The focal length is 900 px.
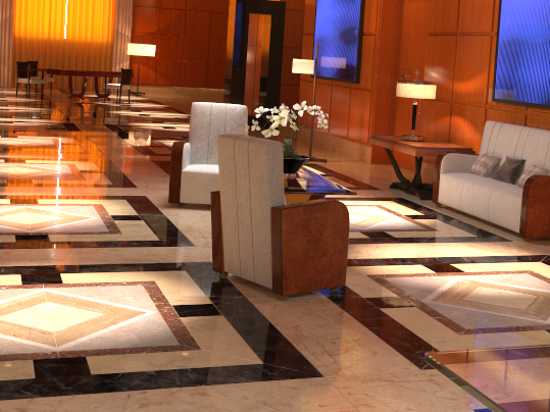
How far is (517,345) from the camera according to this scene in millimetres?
4919

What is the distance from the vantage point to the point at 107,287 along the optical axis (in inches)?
224

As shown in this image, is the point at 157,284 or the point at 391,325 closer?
the point at 391,325

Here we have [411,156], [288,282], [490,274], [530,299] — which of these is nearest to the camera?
[288,282]

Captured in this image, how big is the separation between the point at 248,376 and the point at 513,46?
6009 millimetres

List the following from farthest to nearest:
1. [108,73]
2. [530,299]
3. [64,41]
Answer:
[64,41] → [108,73] → [530,299]

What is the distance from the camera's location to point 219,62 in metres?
28.7

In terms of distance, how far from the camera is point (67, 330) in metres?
4.82

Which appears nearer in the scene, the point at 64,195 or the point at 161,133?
the point at 64,195

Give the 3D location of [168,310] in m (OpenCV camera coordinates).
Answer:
(-0.59, 0.58, 5.25)

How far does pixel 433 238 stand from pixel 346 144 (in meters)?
6.18

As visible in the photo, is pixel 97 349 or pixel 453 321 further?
pixel 453 321

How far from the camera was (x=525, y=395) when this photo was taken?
6.85ft

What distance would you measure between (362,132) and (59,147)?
168 inches

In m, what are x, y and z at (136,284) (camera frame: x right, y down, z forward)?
(-0.86, 0.48, 5.79)

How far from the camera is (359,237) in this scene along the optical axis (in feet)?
25.0

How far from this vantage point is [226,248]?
592 cm

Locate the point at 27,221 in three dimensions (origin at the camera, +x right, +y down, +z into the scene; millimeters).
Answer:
(-1991, 115, 7521)

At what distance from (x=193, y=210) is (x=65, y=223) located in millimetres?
1314

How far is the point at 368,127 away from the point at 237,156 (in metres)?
7.47

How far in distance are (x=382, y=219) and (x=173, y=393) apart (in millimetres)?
4734

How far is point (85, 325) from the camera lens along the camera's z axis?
193 inches

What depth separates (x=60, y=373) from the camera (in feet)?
13.8
